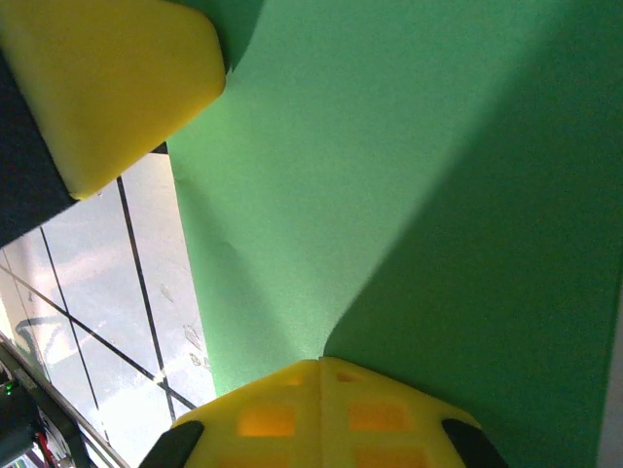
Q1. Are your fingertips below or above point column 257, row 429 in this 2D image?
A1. Above.

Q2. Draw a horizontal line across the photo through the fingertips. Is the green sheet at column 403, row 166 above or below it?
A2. Above.

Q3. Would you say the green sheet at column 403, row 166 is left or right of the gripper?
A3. Right.

